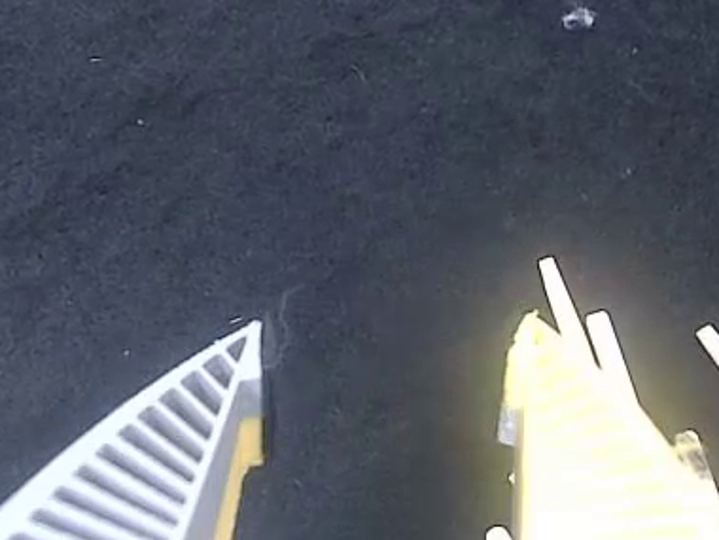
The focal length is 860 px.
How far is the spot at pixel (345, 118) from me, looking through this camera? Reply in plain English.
The camera is 210 millimeters from the spot at pixel (345, 118).
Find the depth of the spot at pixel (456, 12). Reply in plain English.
The depth is 217 millimeters.
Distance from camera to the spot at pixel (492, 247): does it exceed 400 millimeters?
no
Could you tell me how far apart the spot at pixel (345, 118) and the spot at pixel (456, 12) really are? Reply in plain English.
About 41 millimeters.
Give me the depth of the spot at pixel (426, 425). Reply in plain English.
Maybe 204 millimeters.
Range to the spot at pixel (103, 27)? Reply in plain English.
Approximately 206 millimeters.
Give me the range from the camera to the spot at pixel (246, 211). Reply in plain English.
Maybe 205 millimeters.
